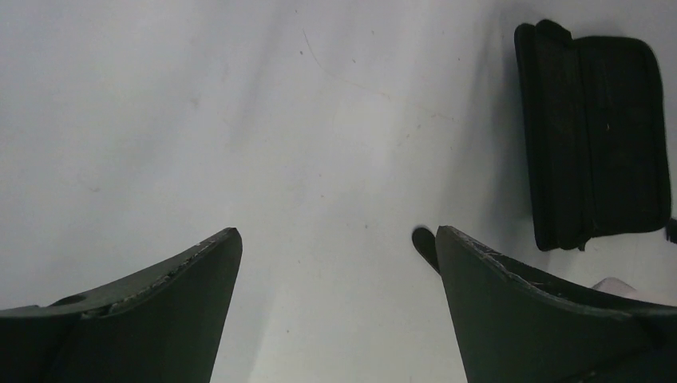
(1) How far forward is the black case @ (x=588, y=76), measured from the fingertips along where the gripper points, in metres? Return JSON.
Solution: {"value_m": 0.256}
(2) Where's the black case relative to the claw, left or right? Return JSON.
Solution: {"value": "right"}
